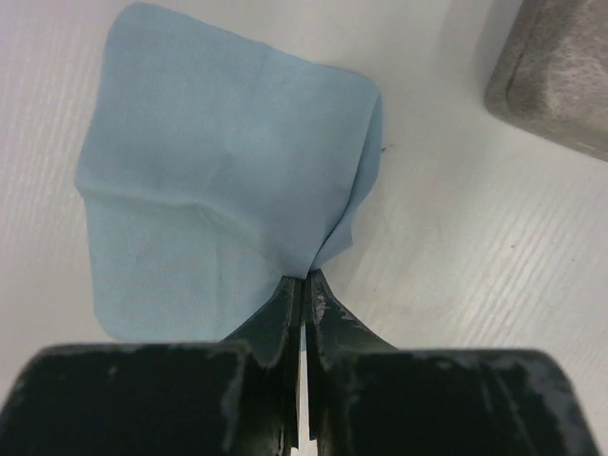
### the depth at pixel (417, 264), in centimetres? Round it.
Approx. 15 centimetres.

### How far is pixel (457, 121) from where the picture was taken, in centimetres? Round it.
Approx. 14 centimetres.

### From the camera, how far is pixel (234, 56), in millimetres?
Approx. 128 millimetres.

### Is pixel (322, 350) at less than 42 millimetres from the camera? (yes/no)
No.

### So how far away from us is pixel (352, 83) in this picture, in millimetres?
Approx. 131 millimetres.

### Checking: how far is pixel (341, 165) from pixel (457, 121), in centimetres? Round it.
Approx. 5 centimetres.

